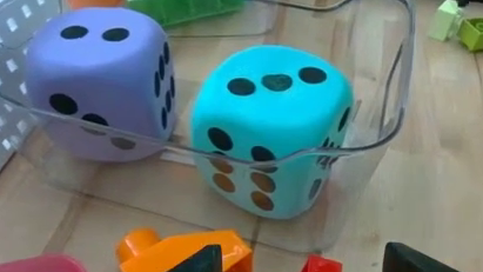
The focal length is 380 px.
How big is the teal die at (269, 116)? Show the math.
Real size ~ 10.7 cm
Opposite edges: (235, 204), (297, 49)
Apparent size = sqrt((297 - 235)**2 + (204 - 49)**2) = 167 px
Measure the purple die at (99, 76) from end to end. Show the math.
Real size ~ 10.5 cm
Opposite edges: (99, 7), (99, 159)
Apparent size = 159 - 7 = 152 px
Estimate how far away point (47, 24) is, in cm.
25.1
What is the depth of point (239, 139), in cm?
20.9
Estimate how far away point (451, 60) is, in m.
0.397
